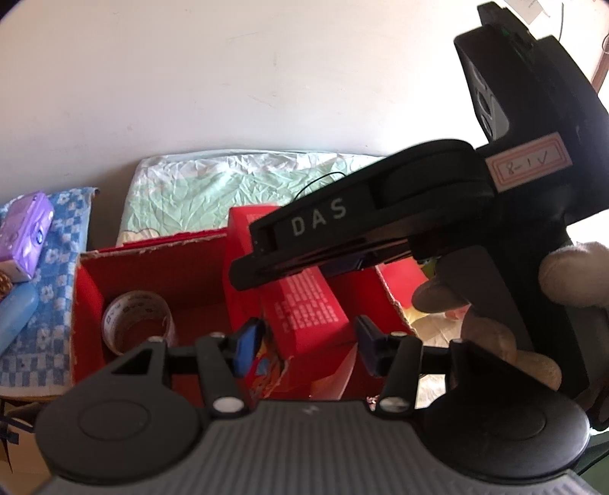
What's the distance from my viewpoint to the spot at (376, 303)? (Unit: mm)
Approximately 290 mm
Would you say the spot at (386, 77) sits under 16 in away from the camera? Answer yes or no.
No
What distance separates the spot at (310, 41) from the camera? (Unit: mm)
Approximately 463 mm
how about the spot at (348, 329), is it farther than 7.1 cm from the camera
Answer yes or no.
Yes
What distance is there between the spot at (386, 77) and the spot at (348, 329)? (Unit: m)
Approximately 0.663 m
